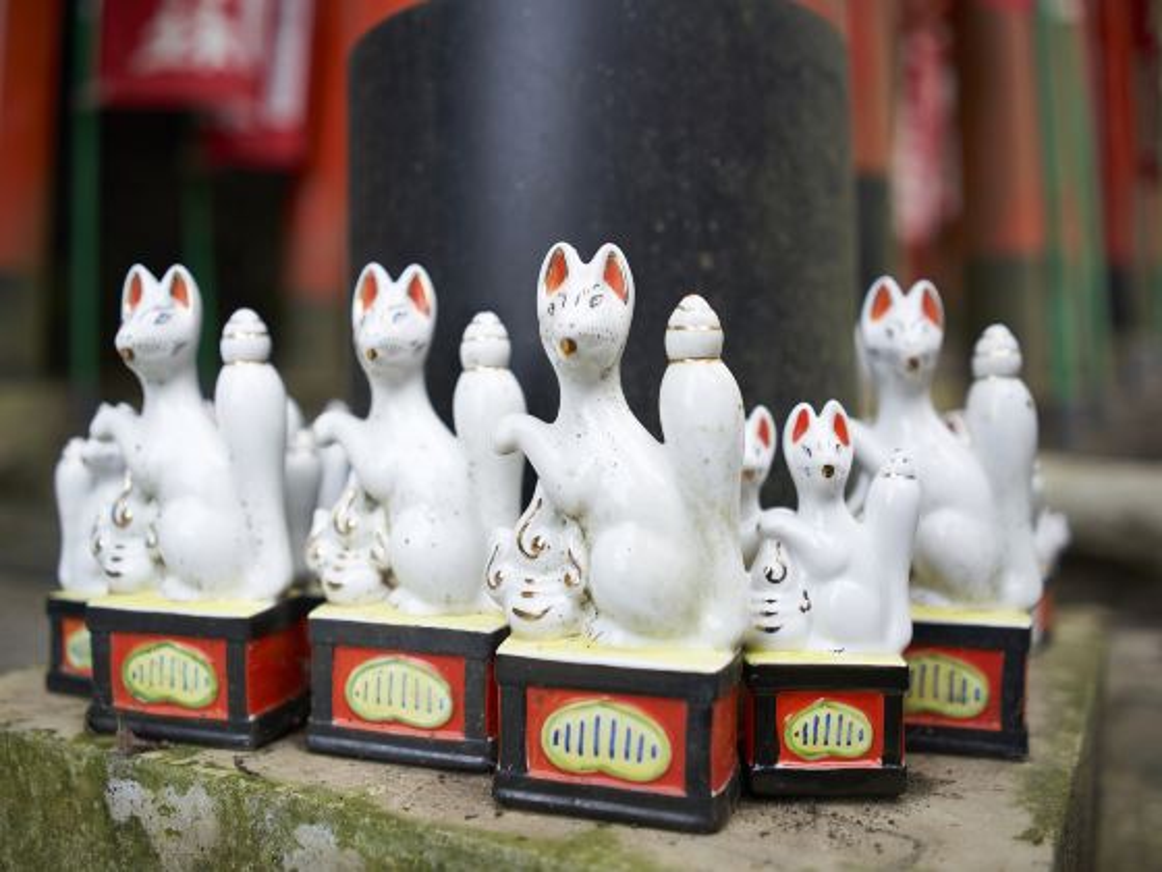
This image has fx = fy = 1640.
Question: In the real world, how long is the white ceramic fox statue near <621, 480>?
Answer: 93 millimeters

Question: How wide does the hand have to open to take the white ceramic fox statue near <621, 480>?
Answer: 55 millimeters

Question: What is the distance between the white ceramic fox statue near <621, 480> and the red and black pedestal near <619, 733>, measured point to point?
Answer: 59 millimeters

